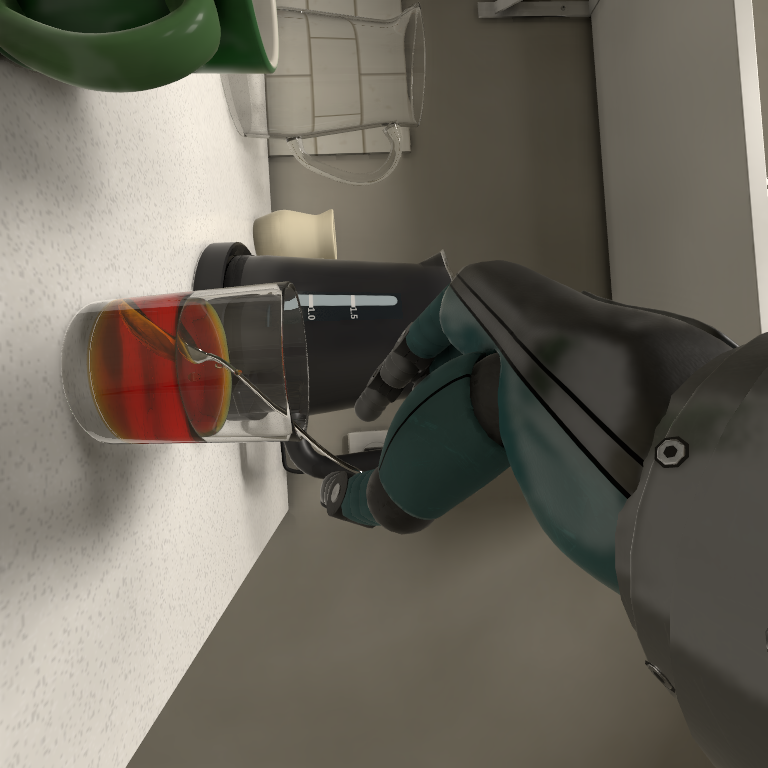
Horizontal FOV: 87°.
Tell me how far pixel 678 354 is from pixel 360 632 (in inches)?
27.27

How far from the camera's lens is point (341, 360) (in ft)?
1.08

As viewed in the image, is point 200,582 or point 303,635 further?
point 303,635

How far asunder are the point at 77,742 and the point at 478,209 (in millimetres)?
706

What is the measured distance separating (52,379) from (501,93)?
75.9cm

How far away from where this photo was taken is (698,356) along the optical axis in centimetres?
6.2

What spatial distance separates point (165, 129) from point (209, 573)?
0.32 metres

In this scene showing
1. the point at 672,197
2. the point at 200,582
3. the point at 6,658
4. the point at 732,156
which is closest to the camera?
the point at 6,658

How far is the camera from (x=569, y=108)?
66.7 cm

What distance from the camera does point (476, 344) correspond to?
0.338 feet

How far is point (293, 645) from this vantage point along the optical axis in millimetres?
623

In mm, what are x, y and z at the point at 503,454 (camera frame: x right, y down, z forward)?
(27, 16, 91)

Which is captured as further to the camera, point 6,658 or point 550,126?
point 550,126

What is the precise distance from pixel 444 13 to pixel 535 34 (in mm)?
153

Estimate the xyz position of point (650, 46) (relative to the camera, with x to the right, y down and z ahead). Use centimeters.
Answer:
(35.7, -45.3, 54.4)

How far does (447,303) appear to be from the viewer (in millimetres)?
125

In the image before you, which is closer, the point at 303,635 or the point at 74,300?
the point at 74,300

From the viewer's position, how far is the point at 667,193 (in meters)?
0.53

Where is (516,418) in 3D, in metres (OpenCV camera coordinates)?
(0.024, 0.006, 0.074)

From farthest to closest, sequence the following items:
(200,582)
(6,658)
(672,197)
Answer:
(672,197), (200,582), (6,658)

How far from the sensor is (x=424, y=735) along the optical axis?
2.068 ft

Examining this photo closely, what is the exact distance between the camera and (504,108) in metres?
0.66

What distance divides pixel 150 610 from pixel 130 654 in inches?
0.91
